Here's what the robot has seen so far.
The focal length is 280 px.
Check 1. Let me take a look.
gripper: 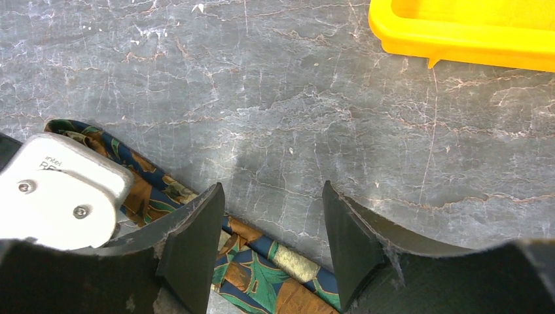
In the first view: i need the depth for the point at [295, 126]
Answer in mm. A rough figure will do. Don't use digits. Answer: Two hundred thirty-seven millimetres.
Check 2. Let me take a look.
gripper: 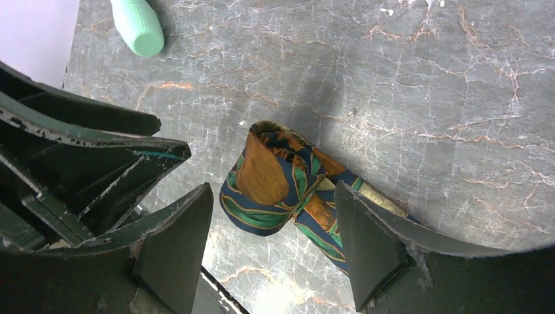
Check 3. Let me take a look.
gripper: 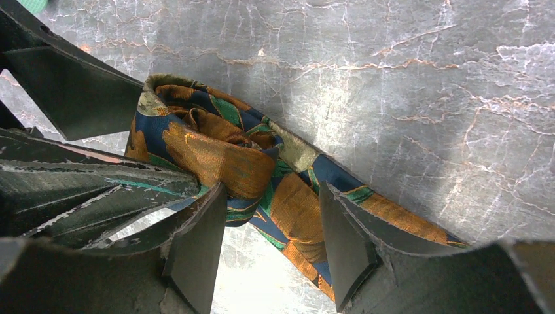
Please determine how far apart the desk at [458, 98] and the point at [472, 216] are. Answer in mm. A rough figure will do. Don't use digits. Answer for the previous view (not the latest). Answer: Seventy-five millimetres.
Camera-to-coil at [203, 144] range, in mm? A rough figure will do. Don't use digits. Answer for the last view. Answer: One hundred thirty-one millimetres.
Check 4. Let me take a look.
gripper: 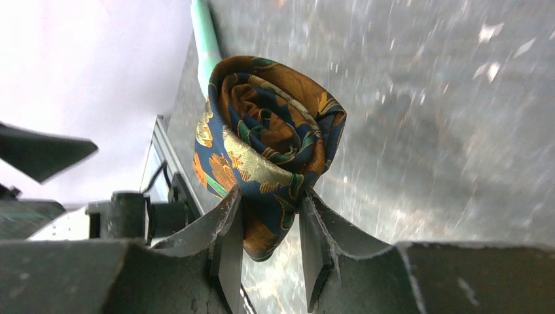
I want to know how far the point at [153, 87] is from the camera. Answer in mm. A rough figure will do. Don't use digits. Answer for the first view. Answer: Two hundred sixty-eight millimetres.
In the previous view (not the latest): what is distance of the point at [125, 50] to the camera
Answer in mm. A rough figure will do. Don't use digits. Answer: Two hundred twenty-seven millimetres.
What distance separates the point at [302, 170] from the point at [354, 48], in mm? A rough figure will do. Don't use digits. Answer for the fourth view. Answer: One hundred sixty-nine millimetres.
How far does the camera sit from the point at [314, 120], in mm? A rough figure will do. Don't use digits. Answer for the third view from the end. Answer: Two hundred thirty-one millimetres.
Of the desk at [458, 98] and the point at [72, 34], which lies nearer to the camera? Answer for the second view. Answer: The desk at [458, 98].
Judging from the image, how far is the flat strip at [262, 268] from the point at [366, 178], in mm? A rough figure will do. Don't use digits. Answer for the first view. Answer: One hundred ten millimetres.
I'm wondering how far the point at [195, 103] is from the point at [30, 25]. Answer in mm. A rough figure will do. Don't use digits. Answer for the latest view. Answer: Three hundred eight millimetres.
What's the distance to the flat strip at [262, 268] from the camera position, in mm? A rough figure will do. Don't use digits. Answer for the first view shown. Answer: Two hundred twenty-eight millimetres.
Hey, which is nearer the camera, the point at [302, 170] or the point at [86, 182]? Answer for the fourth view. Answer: The point at [302, 170].
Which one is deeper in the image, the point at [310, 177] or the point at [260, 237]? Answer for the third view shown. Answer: The point at [260, 237].
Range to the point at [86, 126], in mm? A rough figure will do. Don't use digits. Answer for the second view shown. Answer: One hundred eighty-six millimetres.
